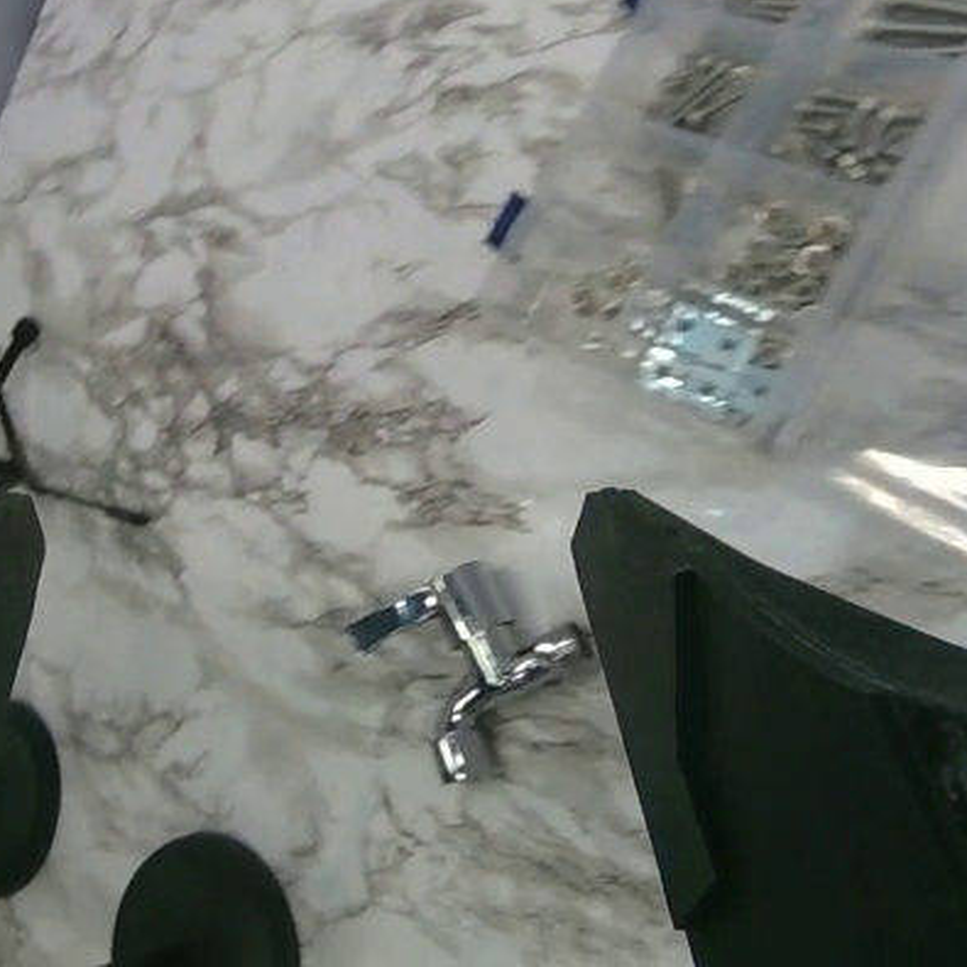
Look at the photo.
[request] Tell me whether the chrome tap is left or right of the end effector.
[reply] right
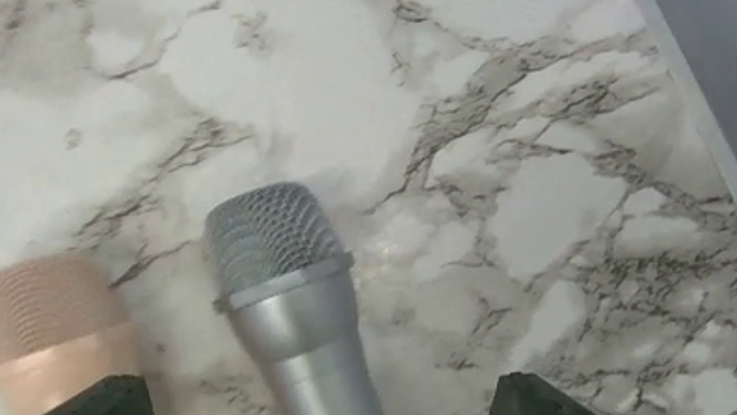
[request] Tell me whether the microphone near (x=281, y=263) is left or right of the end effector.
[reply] left
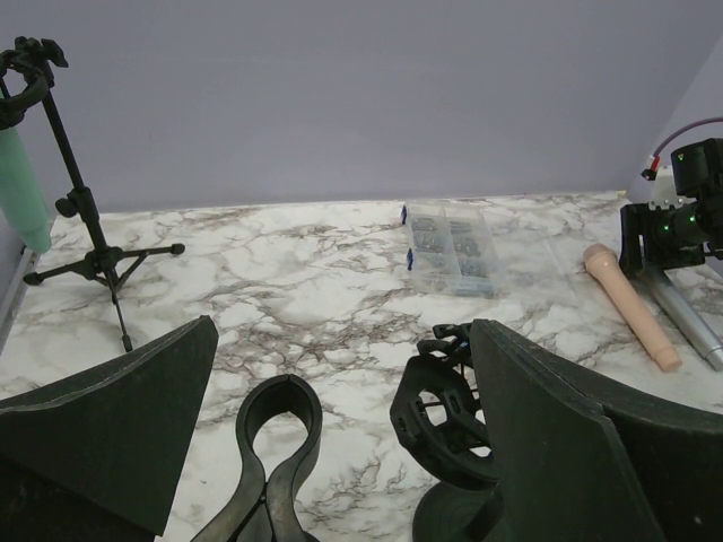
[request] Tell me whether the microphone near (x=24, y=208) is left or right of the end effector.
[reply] left
